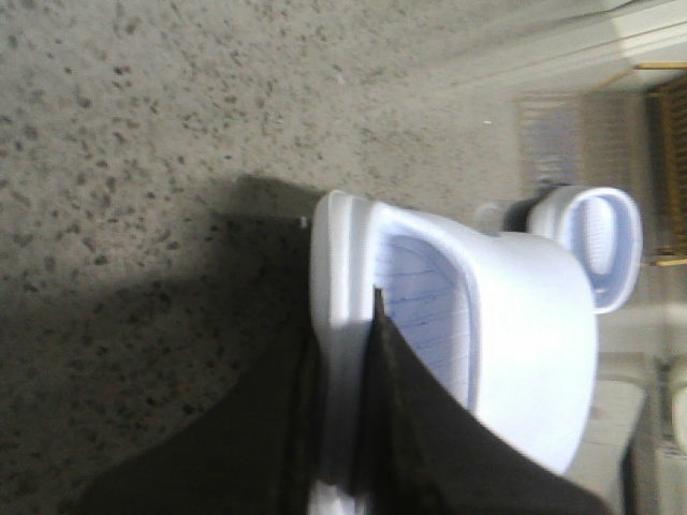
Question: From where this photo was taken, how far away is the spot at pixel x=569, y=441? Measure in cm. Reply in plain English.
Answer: Along the camera's viewing axis, the spot at pixel x=569, y=441 is 21.4 cm out.

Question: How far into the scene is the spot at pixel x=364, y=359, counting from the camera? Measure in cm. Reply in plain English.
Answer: In this image, the depth of the spot at pixel x=364, y=359 is roughly 11.3 cm.

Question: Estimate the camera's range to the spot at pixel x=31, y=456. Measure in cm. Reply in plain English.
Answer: From where the picture was taken, the spot at pixel x=31, y=456 is about 9.8 cm away.

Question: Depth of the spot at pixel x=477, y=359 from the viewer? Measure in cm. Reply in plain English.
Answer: The spot at pixel x=477, y=359 lies at roughly 18.1 cm from the camera.

